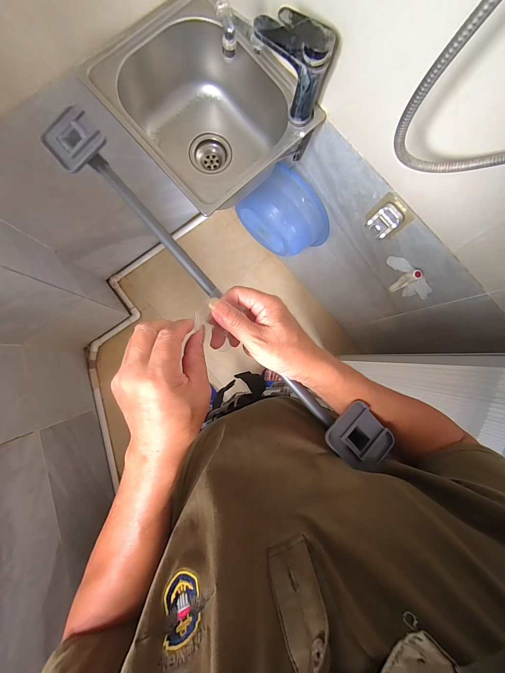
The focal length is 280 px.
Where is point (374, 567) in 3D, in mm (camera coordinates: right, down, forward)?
(81, 153, 188)

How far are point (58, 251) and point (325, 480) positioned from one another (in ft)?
3.593

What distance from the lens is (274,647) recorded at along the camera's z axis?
167 mm

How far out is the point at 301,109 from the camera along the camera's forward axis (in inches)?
21.65

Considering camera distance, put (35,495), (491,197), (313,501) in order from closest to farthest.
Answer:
(313,501) → (491,197) → (35,495)

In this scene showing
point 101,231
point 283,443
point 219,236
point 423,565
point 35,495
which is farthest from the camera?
point 219,236

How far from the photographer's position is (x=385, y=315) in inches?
38.81

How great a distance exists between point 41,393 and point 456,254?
48.98 inches

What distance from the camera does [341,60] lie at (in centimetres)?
48.6

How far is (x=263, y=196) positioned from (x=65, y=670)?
2.939 feet

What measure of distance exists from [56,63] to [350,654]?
2.949ft

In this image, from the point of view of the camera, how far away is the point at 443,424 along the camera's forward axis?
33.0cm

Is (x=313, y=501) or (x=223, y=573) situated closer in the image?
(x=223, y=573)

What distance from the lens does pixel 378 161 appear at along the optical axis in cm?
57.3

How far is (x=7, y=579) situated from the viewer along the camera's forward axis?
0.694 metres

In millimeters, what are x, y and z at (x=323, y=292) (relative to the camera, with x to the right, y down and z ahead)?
(314, -193, 1254)

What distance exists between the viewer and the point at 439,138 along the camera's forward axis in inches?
17.84

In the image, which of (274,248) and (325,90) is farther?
(274,248)

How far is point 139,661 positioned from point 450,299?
80.2 cm

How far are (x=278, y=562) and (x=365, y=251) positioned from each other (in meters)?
0.795

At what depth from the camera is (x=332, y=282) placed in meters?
1.122

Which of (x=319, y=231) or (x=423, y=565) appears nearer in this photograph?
(x=423, y=565)

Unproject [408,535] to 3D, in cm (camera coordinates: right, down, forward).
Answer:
(11.0, 14.1, 20.1)
